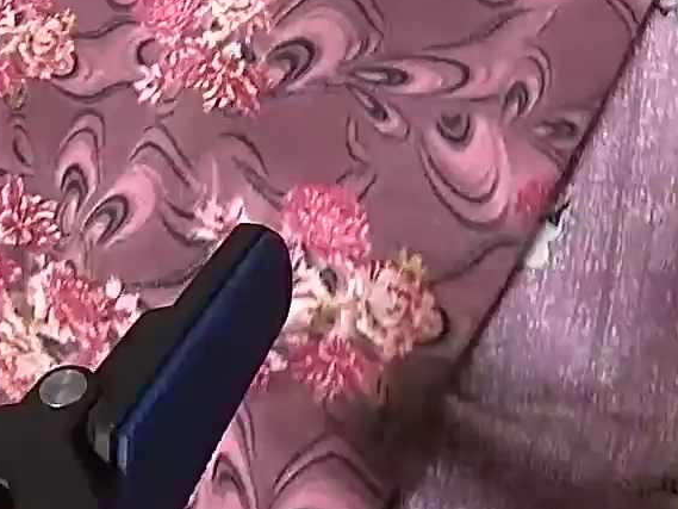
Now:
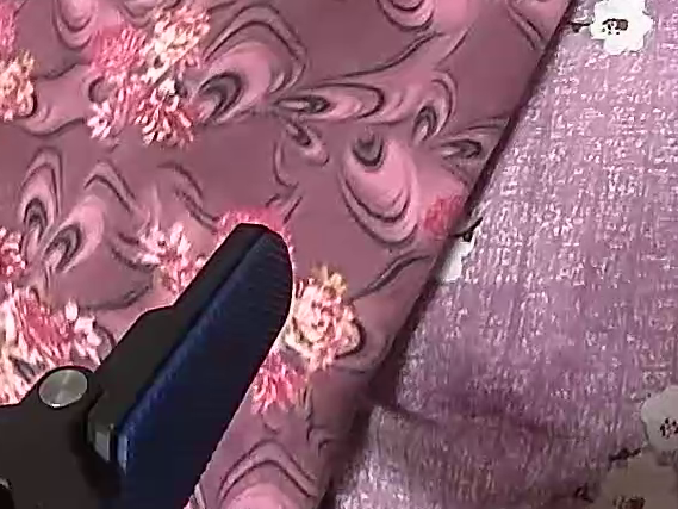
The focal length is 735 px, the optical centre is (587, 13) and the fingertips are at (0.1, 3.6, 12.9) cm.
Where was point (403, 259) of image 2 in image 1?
[491, 242]
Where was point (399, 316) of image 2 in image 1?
[485, 302]
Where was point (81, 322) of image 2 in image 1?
[124, 300]
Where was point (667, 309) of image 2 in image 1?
out of view
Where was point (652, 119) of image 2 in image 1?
out of view
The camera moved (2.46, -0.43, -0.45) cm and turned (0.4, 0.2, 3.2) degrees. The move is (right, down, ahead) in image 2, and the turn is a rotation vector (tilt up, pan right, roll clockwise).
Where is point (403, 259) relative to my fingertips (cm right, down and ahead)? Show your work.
Match in image 1: (491, 242)
Lens distortion: too large to triangulate
Depth by eye ≈ 17.0 cm
Right of the camera ≈ -4.5 cm
Down from the camera ≈ 6.0 cm
From the fingertips = (right, down, depth) − fingertips = (-4.5, 6.0, 17.0) − (0.1, 3.6, 12.9) = (-4.6, 2.4, 4.1) cm
Between the fingers? no
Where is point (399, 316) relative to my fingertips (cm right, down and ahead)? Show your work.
Match in image 1: (485, 302)
Lens distortion: too large to triangulate
Depth by eye ≈ 16.2 cm
Right of the camera ≈ -4.5 cm
Down from the camera ≈ 7.3 cm
From the fingertips = (right, down, depth) − fingertips = (-4.5, 7.3, 16.2) − (0.1, 3.6, 12.9) = (-4.6, 3.7, 3.3) cm
Between the fingers? no
